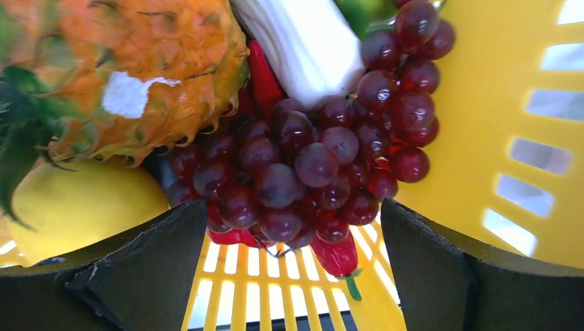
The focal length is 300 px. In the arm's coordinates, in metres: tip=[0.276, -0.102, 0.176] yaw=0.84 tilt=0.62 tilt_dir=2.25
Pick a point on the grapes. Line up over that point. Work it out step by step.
Grapes: at (304, 166)
Spot straight below the gripper: (293, 205)
Gap right in the picture ≈ 0.004 m
Gap up in the picture ≈ 0.022 m
Picture right, in the arm's axes = (cos(yaw), sin(yaw)) = (cos(0.84), sin(0.84)) = (0.667, 0.745)
Picture up, in the arm's axes = (-sin(yaw), cos(yaw)) = (-0.745, 0.667)
Move = gap right × picture right + gap up × picture up = 0.004 × (0.667, 0.745) + 0.022 × (-0.745, 0.667) = (-0.014, 0.018) m
Goal = tip + move = (0.276, -0.102) + (-0.014, 0.018) = (0.262, -0.084) m
Length of the move = √((-0.014)² + 0.018²) = 0.023 m
Lined up before the move (within 0.02 m)? 0.023 ≥ 0.02, so no
